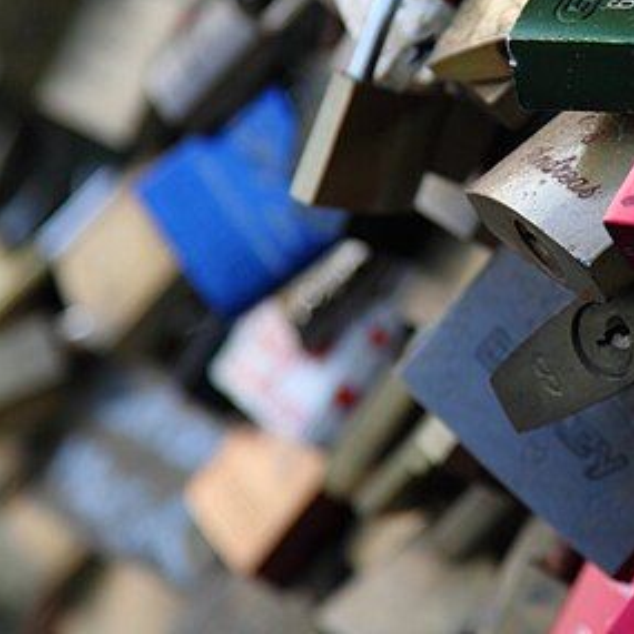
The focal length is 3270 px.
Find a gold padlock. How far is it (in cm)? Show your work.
Position in the image: (566, 199)
Opposite edges: (548, 272), (586, 112)
Size in the image = √((586 − 548)² + (272 − 112)²) = 164 px
True size ≈ 3.3 cm
Distance from the camera = focal length × true size / size in the image = 3270 × 3.3 / 164 = 65.8 cm
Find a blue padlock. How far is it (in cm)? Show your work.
Position in the image: (239, 207)
Opposite edges: (232, 314), (250, 103)
Size in the image = √((250 − 232)² + (314 − 103)²) = 212 px
True size ≈ 6.0 cm
Distance from the camera = focal length × true size / size in the image = 3270 × 6.0 / 212 = 92.5 cm
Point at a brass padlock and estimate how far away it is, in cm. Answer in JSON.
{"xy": [372, 116], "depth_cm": 74.3}
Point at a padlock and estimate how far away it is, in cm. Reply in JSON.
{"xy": [581, 443], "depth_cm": 71.4}
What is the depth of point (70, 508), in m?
1.051
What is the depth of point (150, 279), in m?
0.977
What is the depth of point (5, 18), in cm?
105.4
